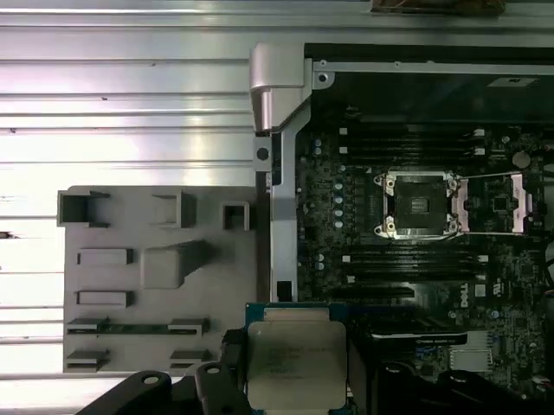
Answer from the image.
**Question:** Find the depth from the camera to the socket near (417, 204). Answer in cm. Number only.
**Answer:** 37.6

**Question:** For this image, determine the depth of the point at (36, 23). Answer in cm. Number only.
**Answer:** 39.3

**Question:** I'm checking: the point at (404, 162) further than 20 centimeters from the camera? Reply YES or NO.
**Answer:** YES.

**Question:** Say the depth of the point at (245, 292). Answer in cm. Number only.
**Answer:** 38.4

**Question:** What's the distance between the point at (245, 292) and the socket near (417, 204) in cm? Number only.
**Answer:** 21.4

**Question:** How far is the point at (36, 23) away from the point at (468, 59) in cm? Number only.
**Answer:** 45.5

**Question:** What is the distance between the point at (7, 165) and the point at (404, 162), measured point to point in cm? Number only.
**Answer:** 45.2

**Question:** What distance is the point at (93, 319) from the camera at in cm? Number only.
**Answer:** 37.5

